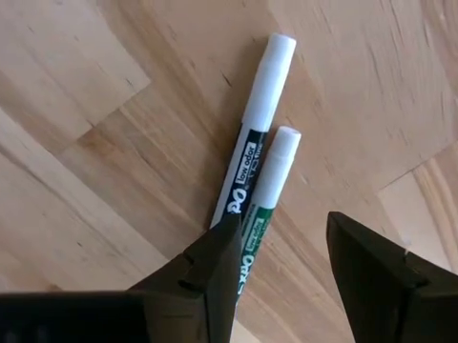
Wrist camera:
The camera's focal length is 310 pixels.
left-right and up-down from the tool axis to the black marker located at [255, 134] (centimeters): left: 1.1; up: 3.0
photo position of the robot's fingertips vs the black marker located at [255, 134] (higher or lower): lower
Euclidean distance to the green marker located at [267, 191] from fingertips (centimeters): 1.5
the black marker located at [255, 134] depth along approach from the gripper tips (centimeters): 1.0
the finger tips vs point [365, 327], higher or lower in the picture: higher
